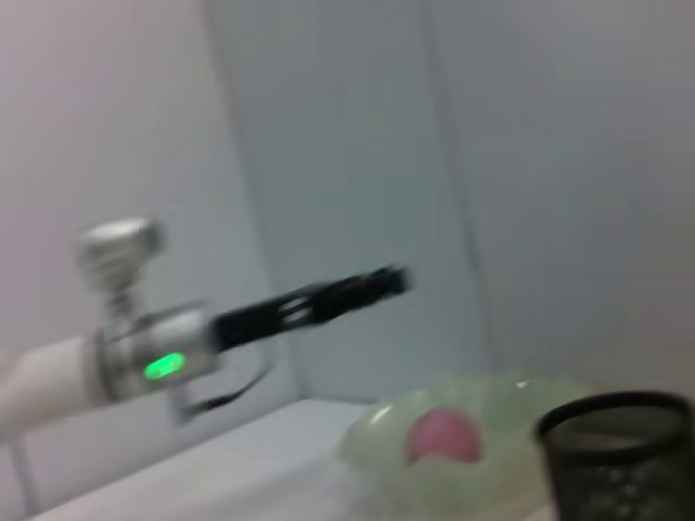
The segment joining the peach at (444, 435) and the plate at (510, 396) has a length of 4.8 inches.
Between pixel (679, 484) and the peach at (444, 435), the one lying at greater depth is the peach at (444, 435).
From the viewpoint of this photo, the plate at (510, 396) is 25.7 inches away.
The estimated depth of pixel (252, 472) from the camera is 29.1 inches.
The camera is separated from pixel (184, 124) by 37.3 inches.
